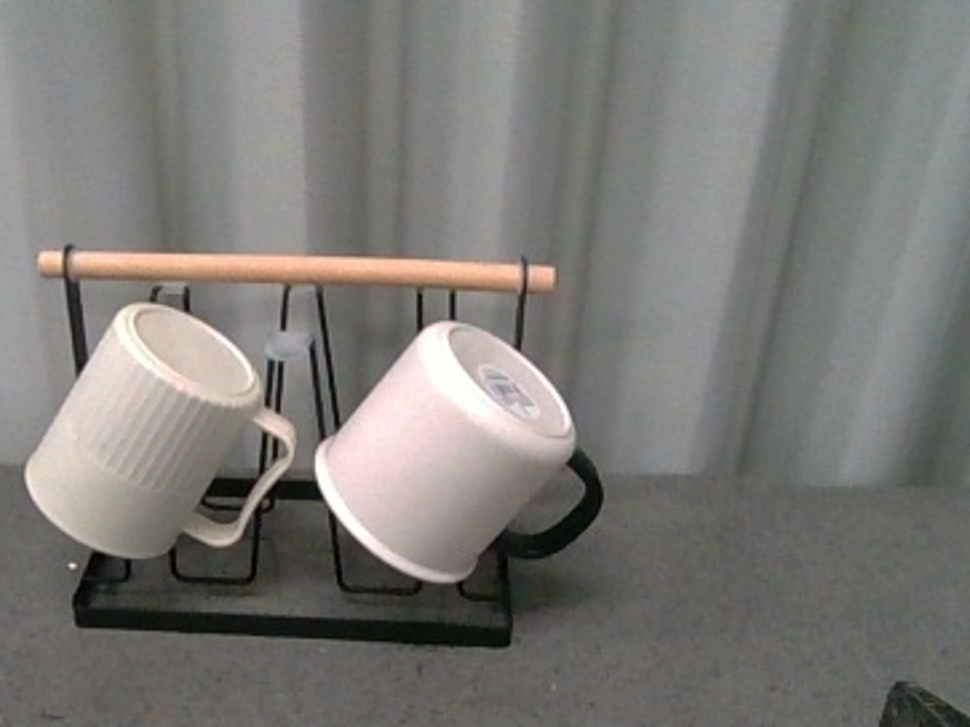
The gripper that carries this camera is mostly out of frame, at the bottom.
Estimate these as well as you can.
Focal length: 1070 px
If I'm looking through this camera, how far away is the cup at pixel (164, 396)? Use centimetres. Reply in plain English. I'd estimate 46.0 cm.
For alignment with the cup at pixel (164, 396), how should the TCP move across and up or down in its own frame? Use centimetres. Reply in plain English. Shift 8.1 cm left and 13.3 cm down.
